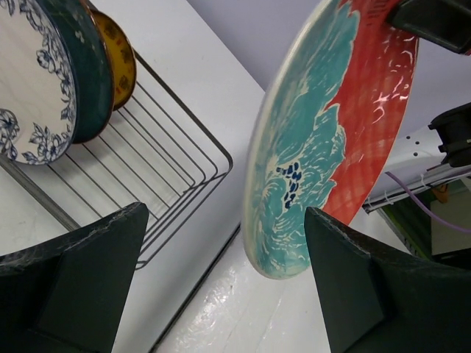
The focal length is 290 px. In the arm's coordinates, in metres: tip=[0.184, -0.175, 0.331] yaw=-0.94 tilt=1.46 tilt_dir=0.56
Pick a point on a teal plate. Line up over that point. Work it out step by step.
Teal plate: pixel (72, 18)
Going straight down, the gripper lands at: (223, 211)
Error right in the image ≈ -0.117 m
Error up in the image ≈ 0.223 m
Image right, in the arm's axes = (cos(yaw), sin(yaw)) = (cos(-0.94), sin(-0.94)) = (0.590, -0.808)
Image up, in the arm's axes = (-sin(yaw), cos(yaw)) = (0.808, 0.590)
Move = error right * image right + error up * image up = -0.117 * (0.590, -0.808) + 0.223 * (0.808, 0.590) = (0.111, 0.226) m
Target = tip + move = (0.184, -0.175) + (0.111, 0.226) = (0.295, 0.051) m
Length of the move = sqrt(0.111^2 + 0.226^2) = 0.252 m
Lined up to begin with (within 0.02 m)? 0.252 >= 0.02, so no
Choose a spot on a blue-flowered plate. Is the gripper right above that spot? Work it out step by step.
Blue-flowered plate: pixel (38, 88)
Going straight down, the gripper lands at: (223, 211)
Error right in the image ≈ -0.128 m
Error up in the image ≈ 0.188 m
Image right, in the arm's axes = (cos(yaw), sin(yaw)) = (cos(-0.94), sin(-0.94)) = (0.590, -0.808)
Image up, in the arm's axes = (-sin(yaw), cos(yaw)) = (0.808, 0.590)
Move = error right * image right + error up * image up = -0.128 * (0.590, -0.808) + 0.188 * (0.808, 0.590) = (0.076, 0.214) m
Target = tip + move = (0.184, -0.175) + (0.076, 0.214) = (0.260, 0.039) m
Length of the move = sqrt(0.076^2 + 0.214^2) = 0.227 m
Lined up (within 0.02 m)? 0.227 >= 0.02, so no
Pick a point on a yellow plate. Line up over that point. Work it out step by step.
Yellow plate: pixel (120, 49)
Going straight down, the gripper lands at: (223, 211)
Error right in the image ≈ -0.065 m
Error up in the image ≈ 0.325 m
Image right, in the arm's axes = (cos(yaw), sin(yaw)) = (cos(-0.94), sin(-0.94)) = (0.590, -0.808)
Image up, in the arm's axes = (-sin(yaw), cos(yaw)) = (0.808, 0.590)
Move = error right * image right + error up * image up = -0.065 * (0.590, -0.808) + 0.325 * (0.808, 0.590) = (0.224, 0.244) m
Target = tip + move = (0.184, -0.175) + (0.224, 0.244) = (0.408, 0.069) m
Length of the move = sqrt(0.224^2 + 0.244^2) = 0.331 m
Lined up to begin with (within 0.02 m)? 0.331 >= 0.02, so no
